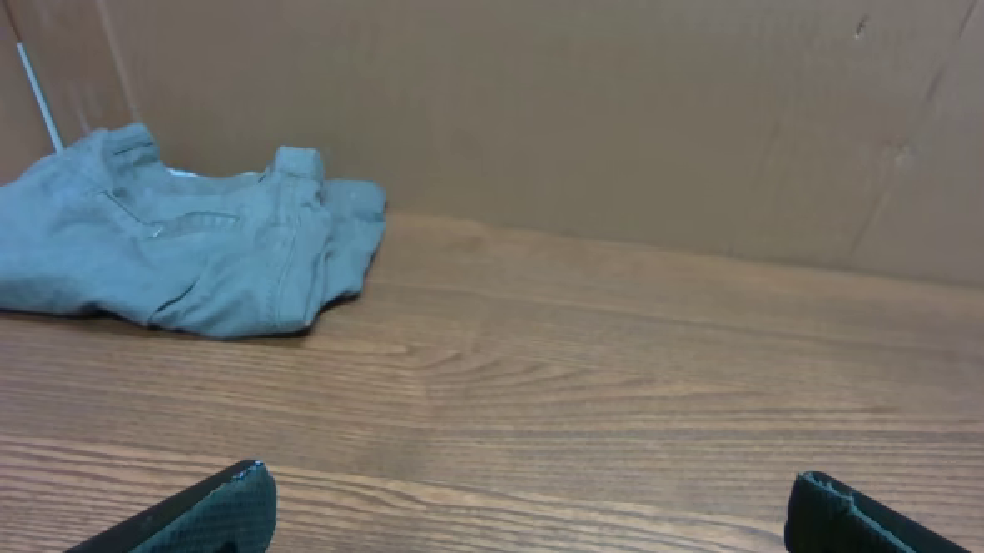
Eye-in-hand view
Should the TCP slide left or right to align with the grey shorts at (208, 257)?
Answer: left
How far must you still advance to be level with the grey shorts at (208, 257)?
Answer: 12.2 in
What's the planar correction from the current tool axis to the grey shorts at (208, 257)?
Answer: 9.7 in left, 3.0 in down
